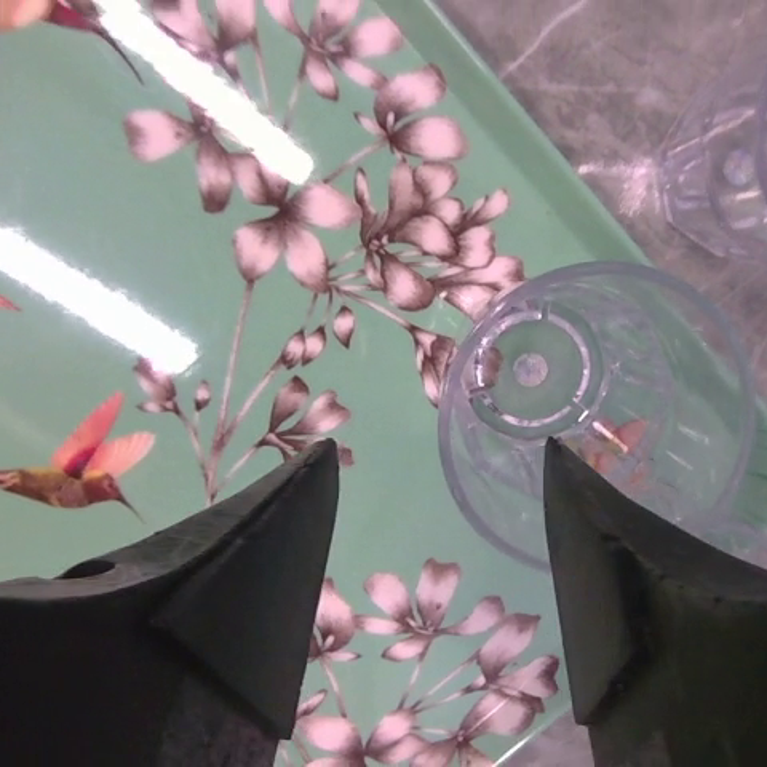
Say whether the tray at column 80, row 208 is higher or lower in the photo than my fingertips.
Higher
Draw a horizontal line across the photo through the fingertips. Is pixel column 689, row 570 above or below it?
Below
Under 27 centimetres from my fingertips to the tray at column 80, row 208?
Yep
